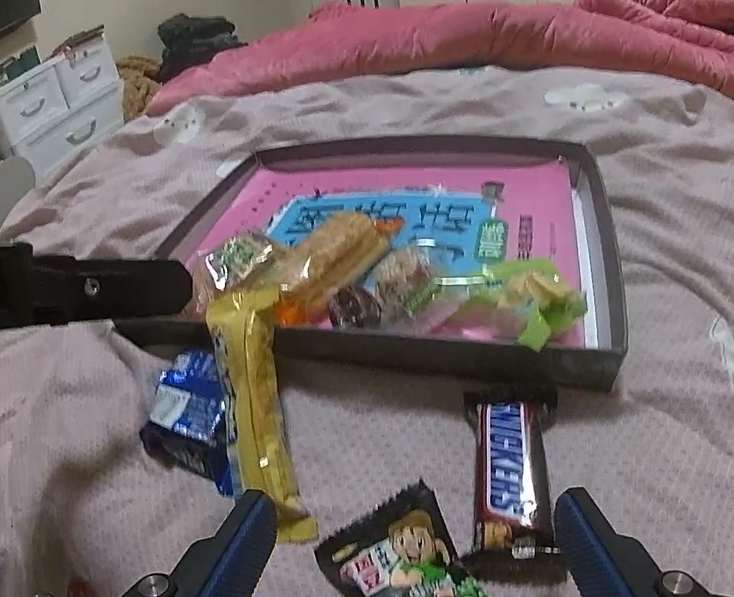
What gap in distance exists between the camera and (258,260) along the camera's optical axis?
0.268 meters

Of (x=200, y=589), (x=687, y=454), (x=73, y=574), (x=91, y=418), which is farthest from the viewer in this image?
(x=91, y=418)

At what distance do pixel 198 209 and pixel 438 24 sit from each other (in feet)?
1.882

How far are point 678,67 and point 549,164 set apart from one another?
1.676 ft

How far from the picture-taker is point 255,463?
0.535 feet

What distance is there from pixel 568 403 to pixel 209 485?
172 mm

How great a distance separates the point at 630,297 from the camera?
0.219 meters

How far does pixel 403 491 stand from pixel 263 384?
0.074m

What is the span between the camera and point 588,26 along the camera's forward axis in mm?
580

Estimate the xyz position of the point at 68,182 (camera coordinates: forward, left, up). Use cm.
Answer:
(51.6, 43.3, 18.8)

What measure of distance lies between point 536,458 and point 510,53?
727mm

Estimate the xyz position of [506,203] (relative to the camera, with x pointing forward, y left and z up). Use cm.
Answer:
(30.5, -9.9, 7.2)

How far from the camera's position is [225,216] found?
36.9 cm

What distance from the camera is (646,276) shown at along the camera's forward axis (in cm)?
22.6

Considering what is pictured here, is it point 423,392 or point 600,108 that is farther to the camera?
point 600,108

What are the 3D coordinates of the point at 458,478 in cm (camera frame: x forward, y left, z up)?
(16.7, -3.7, -7.4)

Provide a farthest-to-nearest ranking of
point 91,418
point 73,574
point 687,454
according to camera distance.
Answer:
point 91,418 → point 73,574 → point 687,454

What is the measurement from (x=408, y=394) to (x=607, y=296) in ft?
0.381

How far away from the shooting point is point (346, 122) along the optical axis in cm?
46.0

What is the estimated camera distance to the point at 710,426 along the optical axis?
0.466ft

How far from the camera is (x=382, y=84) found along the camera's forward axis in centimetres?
52.7

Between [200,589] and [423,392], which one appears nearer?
[200,589]

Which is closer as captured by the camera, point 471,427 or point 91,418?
point 471,427
